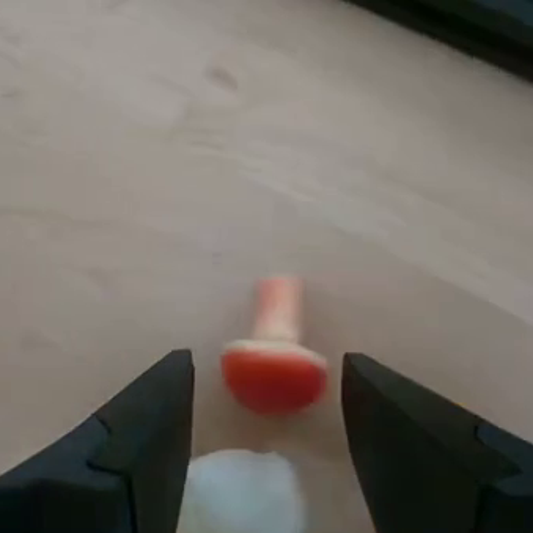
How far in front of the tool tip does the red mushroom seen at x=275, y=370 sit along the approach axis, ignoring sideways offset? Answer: 1.4 cm
